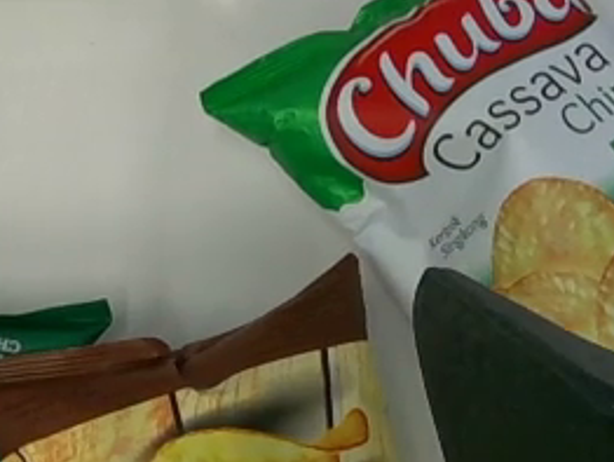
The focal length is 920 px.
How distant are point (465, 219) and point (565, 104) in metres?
0.059

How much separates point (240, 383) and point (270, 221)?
120 mm

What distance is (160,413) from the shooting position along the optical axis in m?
0.346

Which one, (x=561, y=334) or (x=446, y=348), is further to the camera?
(x=446, y=348)

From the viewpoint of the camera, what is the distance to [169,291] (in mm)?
446

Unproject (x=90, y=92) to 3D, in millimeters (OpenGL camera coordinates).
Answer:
(-116, 74, -479)

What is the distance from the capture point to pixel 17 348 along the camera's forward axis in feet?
1.241

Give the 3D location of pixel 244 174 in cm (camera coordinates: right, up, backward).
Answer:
(-3.2, 2.8, -46.4)

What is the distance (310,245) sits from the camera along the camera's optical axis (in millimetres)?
453

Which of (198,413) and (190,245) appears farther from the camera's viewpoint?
(190,245)

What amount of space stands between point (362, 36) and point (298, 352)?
14.2 centimetres

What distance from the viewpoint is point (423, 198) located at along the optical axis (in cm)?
39.2

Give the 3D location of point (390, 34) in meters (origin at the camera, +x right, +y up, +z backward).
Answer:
(0.035, 0.084, -0.395)

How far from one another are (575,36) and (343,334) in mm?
153

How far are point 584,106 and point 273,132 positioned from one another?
126 mm

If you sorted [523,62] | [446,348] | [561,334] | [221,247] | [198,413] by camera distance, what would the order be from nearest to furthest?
[561,334]
[446,348]
[198,413]
[523,62]
[221,247]

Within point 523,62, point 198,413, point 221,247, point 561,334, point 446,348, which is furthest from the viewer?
point 221,247

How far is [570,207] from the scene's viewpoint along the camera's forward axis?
0.367 metres

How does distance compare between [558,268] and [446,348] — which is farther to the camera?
[558,268]

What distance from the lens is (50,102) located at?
477mm

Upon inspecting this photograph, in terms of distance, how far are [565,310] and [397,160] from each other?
8.7 cm

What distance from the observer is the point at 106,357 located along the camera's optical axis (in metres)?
0.371

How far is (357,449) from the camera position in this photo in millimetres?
354
